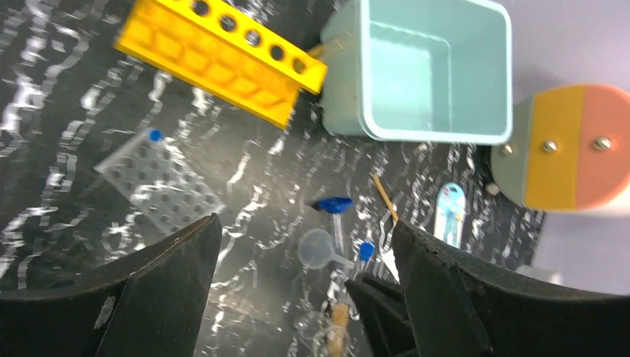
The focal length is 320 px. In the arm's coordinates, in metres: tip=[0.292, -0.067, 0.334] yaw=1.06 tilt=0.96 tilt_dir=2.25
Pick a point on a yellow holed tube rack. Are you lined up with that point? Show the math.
Yellow holed tube rack: at (186, 53)
Where the gripper would land if lowered vertically: (196, 191)
Error right in the image ≈ -0.015 m
Error up in the image ≈ 0.177 m
Image right, in the arm's axes = (cos(yaw), sin(yaw)) = (cos(1.06), sin(1.06)) = (0.489, 0.872)
Image up, in the arm's axes = (-sin(yaw), cos(yaw)) = (-0.872, 0.489)
Move = error right · image right + error up · image up = -0.015 · (0.489, 0.872) + 0.177 · (-0.872, 0.489) = (-0.162, 0.073) m
Target = tip + move = (0.292, -0.067) + (-0.162, 0.073) = (0.130, 0.006) m
Distance to move = √((-0.162)² + 0.073²) = 0.178 m
Lined up (within 0.02 m)? 0.178 ≥ 0.02, so no
